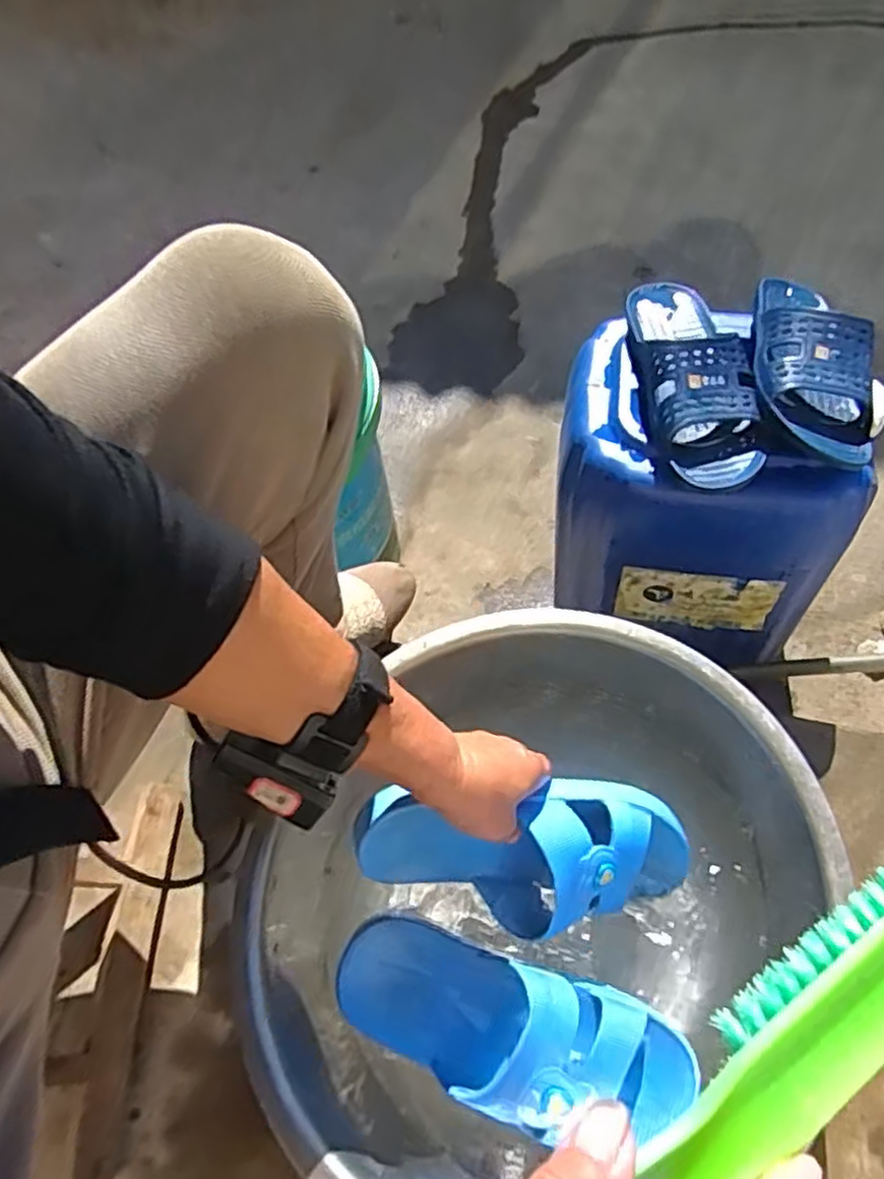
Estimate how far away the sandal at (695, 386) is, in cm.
67.3
